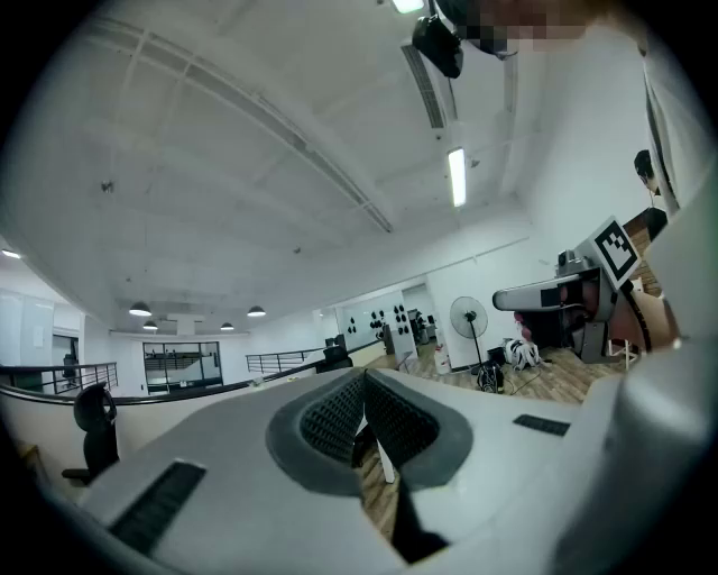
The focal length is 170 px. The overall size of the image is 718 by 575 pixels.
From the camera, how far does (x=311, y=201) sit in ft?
9.025

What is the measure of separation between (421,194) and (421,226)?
781mm

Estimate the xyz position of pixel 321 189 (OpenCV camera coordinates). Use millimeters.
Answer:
(-648, -1591, 2531)

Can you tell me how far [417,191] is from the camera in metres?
2.913

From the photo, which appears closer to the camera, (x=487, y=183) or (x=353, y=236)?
(x=487, y=183)

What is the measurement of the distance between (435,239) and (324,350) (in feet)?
10.306

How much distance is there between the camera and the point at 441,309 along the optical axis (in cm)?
331.6

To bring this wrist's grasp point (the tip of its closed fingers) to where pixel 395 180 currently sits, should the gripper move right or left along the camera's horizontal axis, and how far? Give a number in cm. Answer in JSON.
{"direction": "right", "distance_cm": 58.0}

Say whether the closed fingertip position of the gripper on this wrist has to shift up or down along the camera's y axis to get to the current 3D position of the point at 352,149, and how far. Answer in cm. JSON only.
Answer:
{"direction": "up", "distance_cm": 189.9}

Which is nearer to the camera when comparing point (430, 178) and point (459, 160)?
point (459, 160)

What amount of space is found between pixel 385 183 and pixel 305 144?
149.2 centimetres

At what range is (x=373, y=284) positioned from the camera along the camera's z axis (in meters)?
3.966

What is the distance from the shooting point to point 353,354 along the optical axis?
232.2cm

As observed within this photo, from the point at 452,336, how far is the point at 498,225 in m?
2.506

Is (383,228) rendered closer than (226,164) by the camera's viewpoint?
No

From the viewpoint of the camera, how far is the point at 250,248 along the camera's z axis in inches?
135.50

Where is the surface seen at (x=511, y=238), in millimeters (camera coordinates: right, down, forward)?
(3031, -960, 2709)

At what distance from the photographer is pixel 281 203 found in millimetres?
2610

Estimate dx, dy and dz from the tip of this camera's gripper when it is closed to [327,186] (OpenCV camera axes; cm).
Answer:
(-55.7, -166.3, 239.2)

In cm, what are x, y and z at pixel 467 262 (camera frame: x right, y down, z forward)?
(217.1, -48.8, 312.6)

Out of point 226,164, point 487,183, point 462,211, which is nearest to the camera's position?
point 226,164

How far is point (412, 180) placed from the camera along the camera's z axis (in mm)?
2624

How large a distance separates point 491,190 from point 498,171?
536 mm

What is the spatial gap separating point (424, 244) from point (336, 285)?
2384 millimetres

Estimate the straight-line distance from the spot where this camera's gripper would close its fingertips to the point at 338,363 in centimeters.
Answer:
193.0

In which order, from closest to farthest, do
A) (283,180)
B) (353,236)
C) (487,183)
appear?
1. (283,180)
2. (487,183)
3. (353,236)

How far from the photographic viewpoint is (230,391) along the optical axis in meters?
0.918
